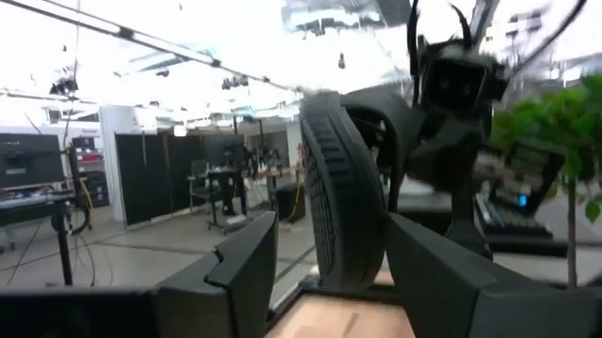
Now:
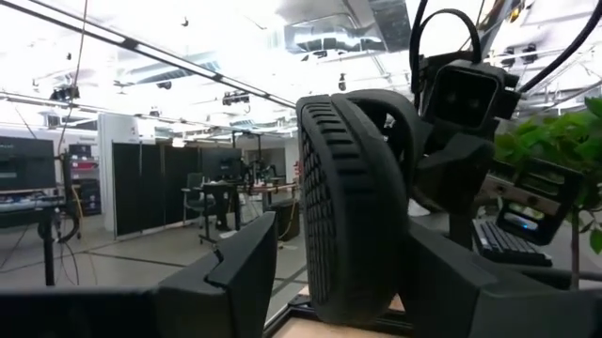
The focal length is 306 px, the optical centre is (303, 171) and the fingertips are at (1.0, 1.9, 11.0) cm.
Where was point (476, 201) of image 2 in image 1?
[475, 178]
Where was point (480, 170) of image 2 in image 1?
[469, 154]
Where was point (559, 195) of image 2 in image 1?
[542, 173]
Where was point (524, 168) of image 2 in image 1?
[511, 150]
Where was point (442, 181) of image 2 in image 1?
[436, 166]
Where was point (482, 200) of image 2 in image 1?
[481, 177]
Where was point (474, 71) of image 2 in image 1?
[463, 62]
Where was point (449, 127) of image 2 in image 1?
[442, 113]
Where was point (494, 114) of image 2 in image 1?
[484, 98]
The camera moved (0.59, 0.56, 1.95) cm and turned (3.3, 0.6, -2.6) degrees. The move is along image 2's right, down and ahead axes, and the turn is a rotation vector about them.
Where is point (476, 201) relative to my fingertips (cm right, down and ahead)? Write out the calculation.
In image 1: (475, 178)
Lens distortion: small
Without the rotation = (475, 178) rotated by (-3.3, -0.6, 2.6) degrees = (471, 203)
Parallax in x = 471 - 476 = -5 px, too small to triangulate
Depth by eye: about 21.2 cm
Right of the camera = (x - centre x) * depth / focal length = (476 - 303) * 21.2 / 306 = 12.0 cm
Down from the camera = (y - centre y) * depth / focal length = (201 - 171) * 21.2 / 306 = 2.1 cm
From the fingertips = (right, down, depth) - fingertips = (12.0, 2.1, 21.2) - (1.0, 1.9, 11.0) = (11.0, 0.2, 10.2) cm
If I closed now, would that point be between the fingertips? no
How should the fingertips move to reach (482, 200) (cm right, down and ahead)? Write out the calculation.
In image 1: (481, 177)
Lens distortion: small
Without the rotation = (481, 177) rotated by (-3.3, -0.6, 2.6) degrees = (477, 203)
Parallax in x = 477 - 482 = -5 px, too small to triangulate
Depth by eye: about 21.5 cm
Right of the camera = (x - centre x) * depth / focal length = (482 - 303) * 21.5 / 306 = 12.6 cm
Down from the camera = (y - centre y) * depth / focal length = (200 - 171) * 21.5 / 306 = 2.0 cm
From the fingertips = (right, down, depth) - fingertips = (12.6, 2.0, 21.5) - (1.0, 1.9, 11.0) = (11.6, 0.1, 10.5) cm
If I closed now, would that point be between the fingertips? no
